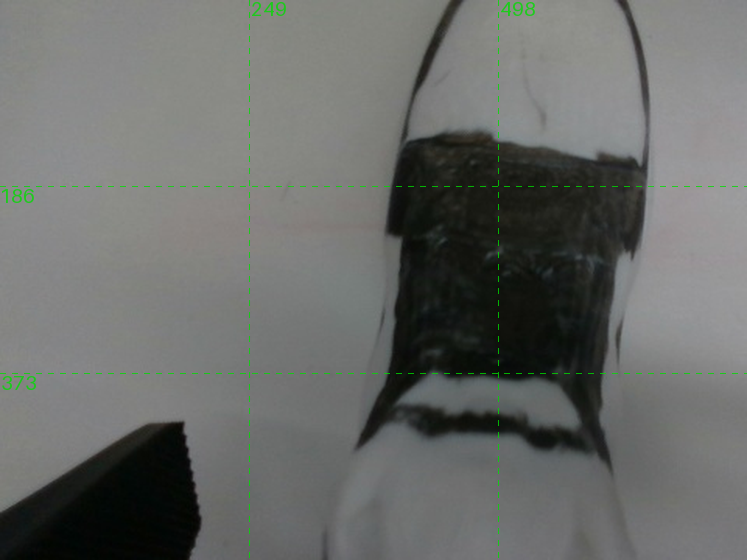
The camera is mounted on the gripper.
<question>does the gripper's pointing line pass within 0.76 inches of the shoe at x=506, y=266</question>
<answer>No</answer>
